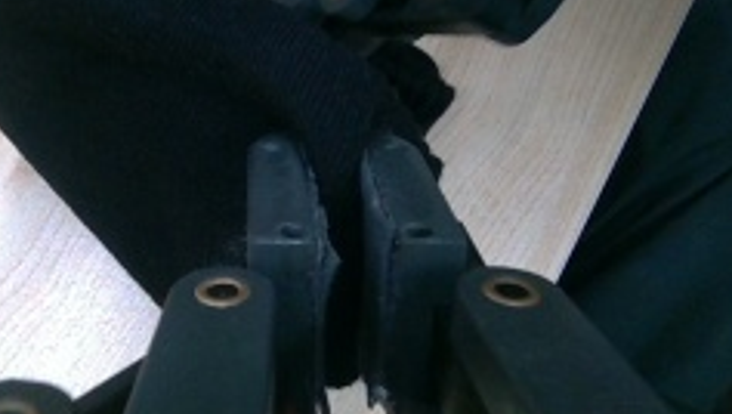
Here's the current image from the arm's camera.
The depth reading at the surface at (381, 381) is 8.4 cm.
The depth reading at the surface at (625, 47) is 19.2 cm.
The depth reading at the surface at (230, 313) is 6.7 cm.
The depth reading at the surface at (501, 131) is 18.2 cm.
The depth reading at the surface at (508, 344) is 6.6 cm.
